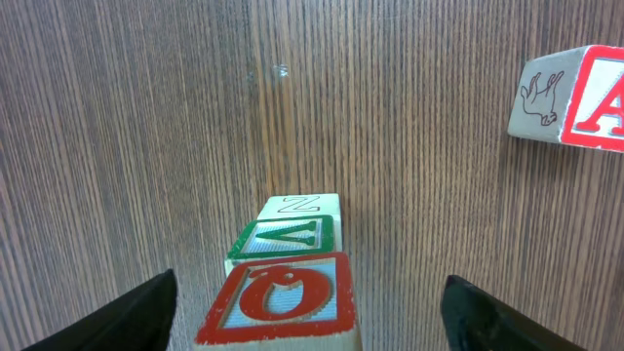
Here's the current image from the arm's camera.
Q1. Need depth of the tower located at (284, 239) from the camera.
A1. 9.4 cm

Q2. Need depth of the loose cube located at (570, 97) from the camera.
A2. 9.7 cm

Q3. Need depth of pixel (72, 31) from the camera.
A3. 13.2 cm

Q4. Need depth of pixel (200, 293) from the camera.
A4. 15.6 cm

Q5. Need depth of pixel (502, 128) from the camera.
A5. 13.0 cm

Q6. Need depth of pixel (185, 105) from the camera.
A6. 13.6 cm

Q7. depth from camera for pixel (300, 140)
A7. 13.6 cm

